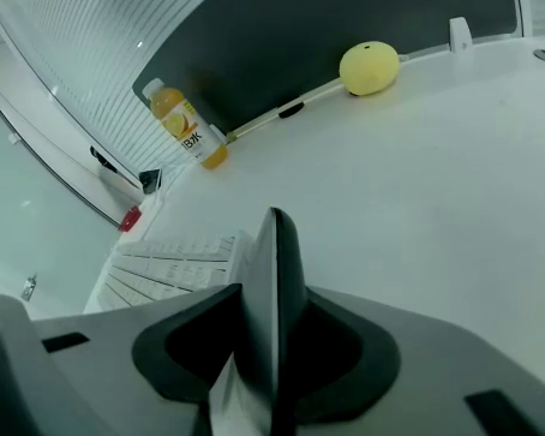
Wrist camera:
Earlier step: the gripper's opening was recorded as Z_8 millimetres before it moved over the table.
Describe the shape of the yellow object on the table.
It is rounded, like a slightly squashed ball.

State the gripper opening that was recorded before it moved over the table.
The recorded gripper opening was Z_8 millimetres.

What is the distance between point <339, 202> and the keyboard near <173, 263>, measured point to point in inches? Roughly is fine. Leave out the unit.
6

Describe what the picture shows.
A gripper is over a white table that holds a white keyboard, a bottle of orange drink and a round yellow object, with a dark panel behind them.

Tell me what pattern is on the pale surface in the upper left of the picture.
It has a pattern of thin parallel stripes.

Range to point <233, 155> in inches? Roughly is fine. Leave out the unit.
13

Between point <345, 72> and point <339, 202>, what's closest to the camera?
point <339, 202>

